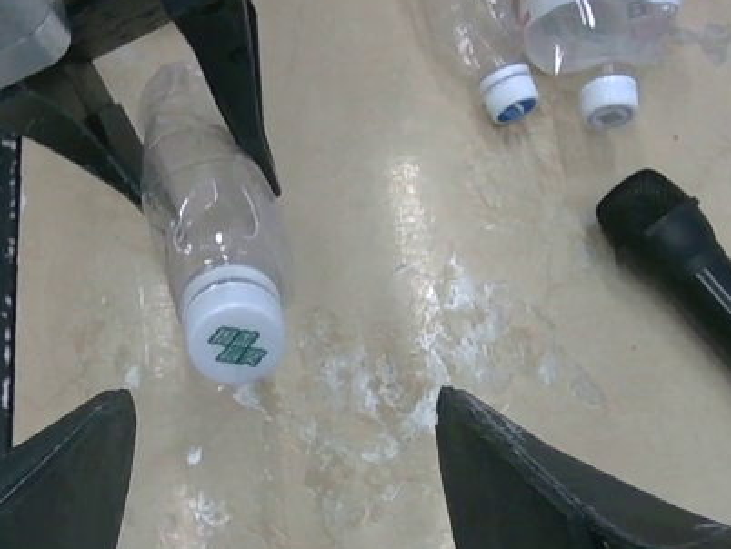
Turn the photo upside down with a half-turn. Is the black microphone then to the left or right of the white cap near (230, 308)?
left
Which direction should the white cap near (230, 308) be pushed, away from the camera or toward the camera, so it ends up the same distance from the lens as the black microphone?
away from the camera
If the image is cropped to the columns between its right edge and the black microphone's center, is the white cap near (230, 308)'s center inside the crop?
no
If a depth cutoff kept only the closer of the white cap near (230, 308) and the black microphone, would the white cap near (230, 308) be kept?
yes
